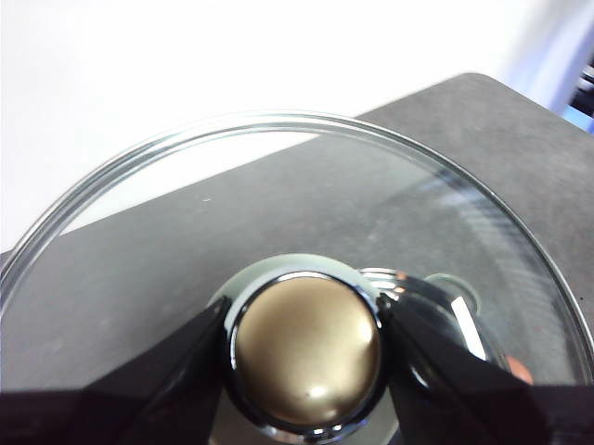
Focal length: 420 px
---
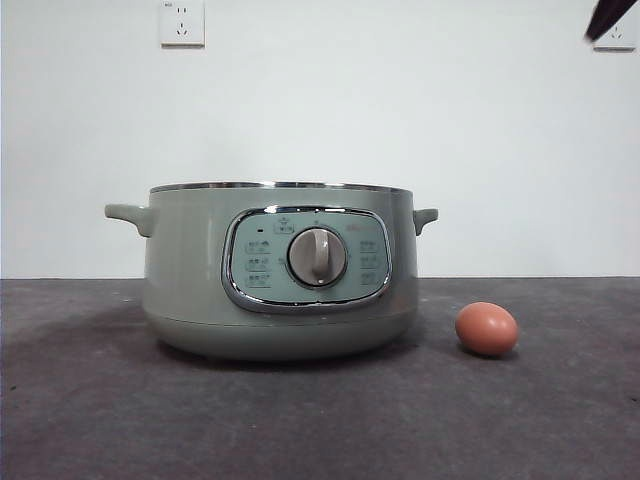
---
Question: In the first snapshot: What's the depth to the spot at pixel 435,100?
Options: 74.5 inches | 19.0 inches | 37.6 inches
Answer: 37.6 inches

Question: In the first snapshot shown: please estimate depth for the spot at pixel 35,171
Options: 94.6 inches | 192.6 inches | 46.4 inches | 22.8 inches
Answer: 22.8 inches

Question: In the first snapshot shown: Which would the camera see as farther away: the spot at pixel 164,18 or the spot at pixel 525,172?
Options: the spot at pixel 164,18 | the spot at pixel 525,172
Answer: the spot at pixel 525,172

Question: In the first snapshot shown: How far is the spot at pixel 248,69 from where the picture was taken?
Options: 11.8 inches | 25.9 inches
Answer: 25.9 inches

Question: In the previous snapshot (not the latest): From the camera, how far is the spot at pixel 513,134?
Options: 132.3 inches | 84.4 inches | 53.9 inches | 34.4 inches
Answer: 34.4 inches

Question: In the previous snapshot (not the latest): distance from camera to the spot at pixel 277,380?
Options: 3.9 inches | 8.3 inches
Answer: 3.9 inches

